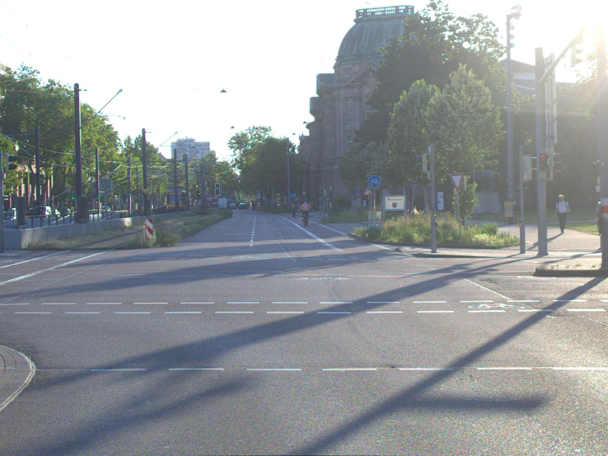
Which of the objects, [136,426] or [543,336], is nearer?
[136,426]

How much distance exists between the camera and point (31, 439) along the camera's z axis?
8.43m

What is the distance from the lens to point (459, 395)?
1048 cm

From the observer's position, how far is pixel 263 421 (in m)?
9.20

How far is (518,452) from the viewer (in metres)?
8.09

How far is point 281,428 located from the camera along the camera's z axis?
892cm

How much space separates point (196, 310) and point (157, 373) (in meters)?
6.96

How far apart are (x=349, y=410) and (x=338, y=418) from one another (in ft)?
0.89

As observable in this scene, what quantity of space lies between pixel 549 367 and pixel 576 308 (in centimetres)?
651

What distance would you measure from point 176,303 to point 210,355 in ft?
23.2

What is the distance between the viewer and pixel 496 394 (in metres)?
10.5

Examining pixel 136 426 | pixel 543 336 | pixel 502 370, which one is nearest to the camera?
pixel 136 426

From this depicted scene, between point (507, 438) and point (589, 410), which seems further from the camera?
point (589, 410)

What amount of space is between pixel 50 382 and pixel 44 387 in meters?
0.39

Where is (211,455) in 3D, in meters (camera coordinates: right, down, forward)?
(-0.57, 1.39, 7.98)

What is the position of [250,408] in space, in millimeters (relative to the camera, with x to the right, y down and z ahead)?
(-401, 1352, 9819)

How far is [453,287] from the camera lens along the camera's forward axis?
23.5 metres

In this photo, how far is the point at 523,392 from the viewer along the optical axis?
10.7 meters

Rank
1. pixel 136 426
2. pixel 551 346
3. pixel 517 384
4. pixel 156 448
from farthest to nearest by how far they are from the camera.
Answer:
pixel 551 346 → pixel 517 384 → pixel 136 426 → pixel 156 448

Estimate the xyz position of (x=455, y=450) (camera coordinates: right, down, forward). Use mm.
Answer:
(938, 1375, 8111)

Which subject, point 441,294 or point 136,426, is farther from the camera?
point 441,294

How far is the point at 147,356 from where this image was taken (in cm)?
1307

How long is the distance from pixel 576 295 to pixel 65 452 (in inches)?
568
